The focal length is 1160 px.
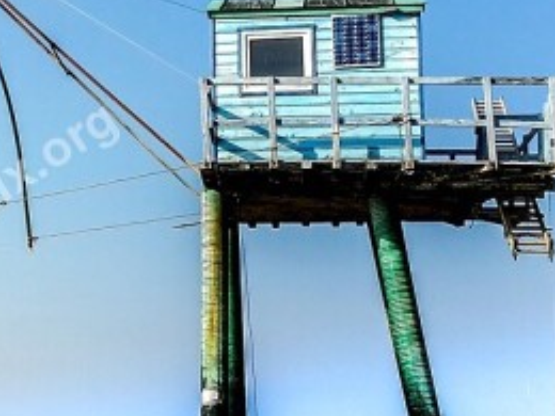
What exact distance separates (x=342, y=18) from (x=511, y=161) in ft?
11.5

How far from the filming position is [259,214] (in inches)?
777

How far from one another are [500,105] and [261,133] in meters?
3.49

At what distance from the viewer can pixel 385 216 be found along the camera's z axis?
1806cm

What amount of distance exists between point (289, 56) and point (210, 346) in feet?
16.0

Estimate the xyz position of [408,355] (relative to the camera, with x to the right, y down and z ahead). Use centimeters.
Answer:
(188, 217, 1765)

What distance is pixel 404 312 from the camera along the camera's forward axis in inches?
698

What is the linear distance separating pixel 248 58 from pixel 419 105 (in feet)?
9.00

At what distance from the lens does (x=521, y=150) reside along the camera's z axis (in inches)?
708

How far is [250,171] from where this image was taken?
1729cm

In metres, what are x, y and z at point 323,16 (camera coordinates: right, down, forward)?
(0.68, -3.03, 19.01)

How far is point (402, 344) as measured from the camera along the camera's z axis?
696 inches

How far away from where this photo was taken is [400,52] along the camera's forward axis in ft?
61.6

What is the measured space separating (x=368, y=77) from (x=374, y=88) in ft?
0.63

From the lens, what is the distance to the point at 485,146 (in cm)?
1819

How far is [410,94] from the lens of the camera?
1825cm

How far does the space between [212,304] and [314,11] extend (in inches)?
197

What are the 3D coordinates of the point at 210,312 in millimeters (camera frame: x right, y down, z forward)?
(-1009, 1569, 17522)
